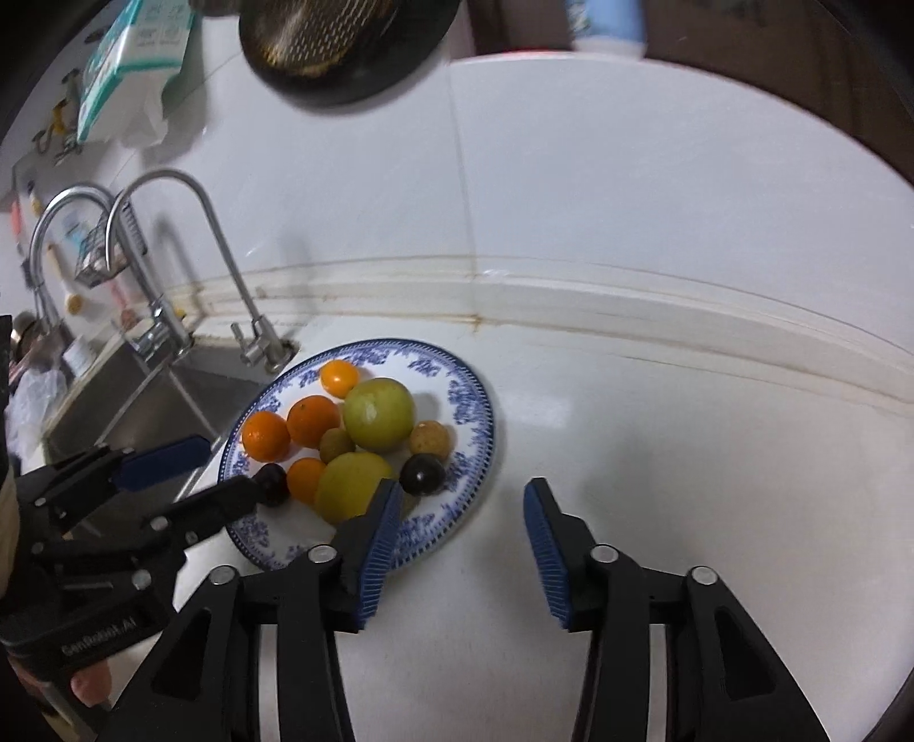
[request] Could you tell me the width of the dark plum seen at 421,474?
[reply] 27 mm
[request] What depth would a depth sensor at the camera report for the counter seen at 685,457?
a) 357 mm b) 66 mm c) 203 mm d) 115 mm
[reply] c) 203 mm
